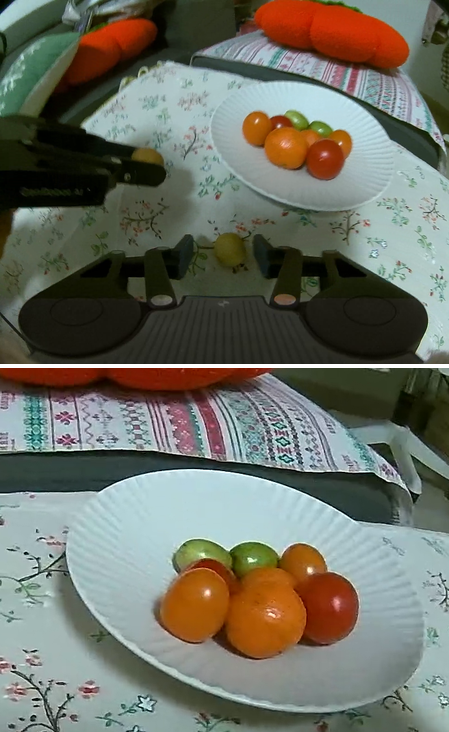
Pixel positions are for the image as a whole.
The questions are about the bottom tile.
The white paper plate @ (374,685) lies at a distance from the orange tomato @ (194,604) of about 10 centimetres.
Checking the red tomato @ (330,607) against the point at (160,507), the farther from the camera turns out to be the point at (160,507).
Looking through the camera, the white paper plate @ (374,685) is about 24 centimetres away.
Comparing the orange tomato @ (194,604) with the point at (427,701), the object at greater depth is the point at (427,701).
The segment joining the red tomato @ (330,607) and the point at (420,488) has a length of 124 centimetres.
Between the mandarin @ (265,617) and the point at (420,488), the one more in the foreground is the mandarin @ (265,617).
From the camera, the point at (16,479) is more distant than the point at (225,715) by 13 centimetres.
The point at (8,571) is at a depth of 30 centimetres.
